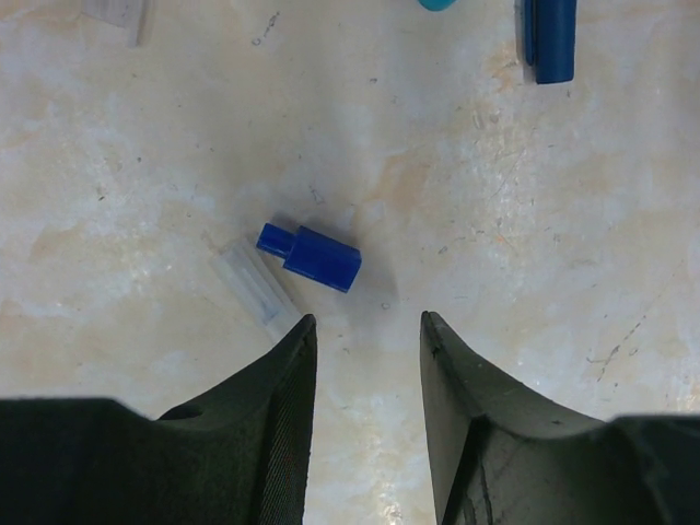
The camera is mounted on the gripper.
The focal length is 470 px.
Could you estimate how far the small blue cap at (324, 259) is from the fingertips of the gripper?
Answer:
2.6 cm
